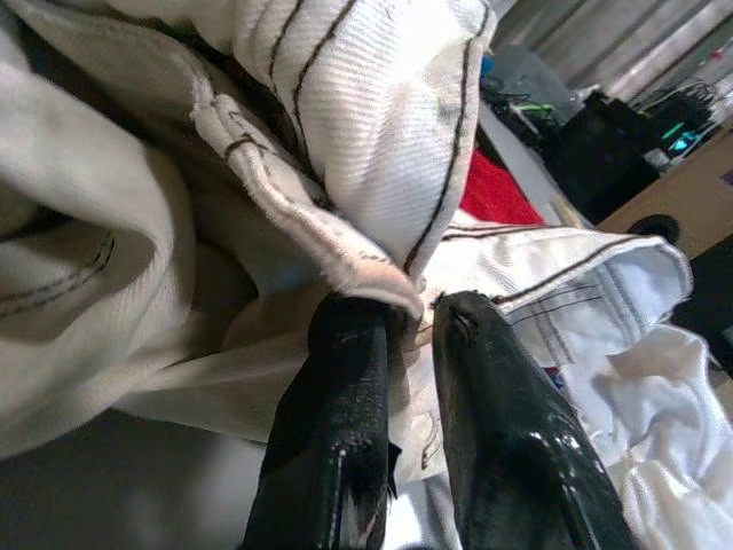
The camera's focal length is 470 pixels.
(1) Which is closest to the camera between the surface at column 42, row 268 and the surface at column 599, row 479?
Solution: the surface at column 599, row 479
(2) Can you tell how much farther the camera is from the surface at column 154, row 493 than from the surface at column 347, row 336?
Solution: ~3.4 cm
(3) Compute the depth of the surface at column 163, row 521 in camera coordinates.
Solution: ~10.5 cm
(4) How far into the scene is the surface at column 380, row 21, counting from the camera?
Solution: ~7.6 cm
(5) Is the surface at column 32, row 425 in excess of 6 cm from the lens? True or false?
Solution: true
